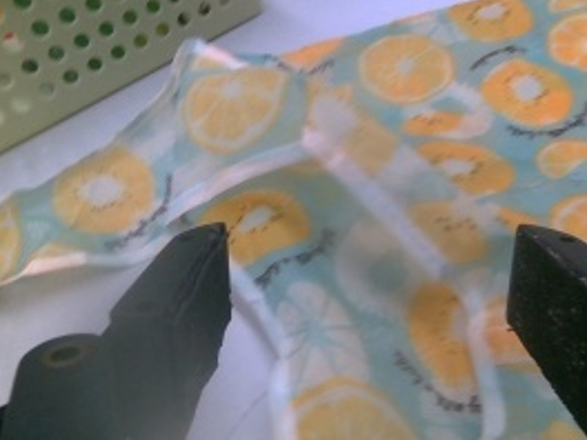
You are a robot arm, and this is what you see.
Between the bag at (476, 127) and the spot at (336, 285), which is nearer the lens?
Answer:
The spot at (336, 285)
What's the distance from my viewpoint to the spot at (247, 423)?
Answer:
162mm
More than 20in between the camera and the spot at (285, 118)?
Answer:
No
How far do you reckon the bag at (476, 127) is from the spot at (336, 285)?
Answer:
109mm
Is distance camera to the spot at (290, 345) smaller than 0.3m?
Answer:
Yes
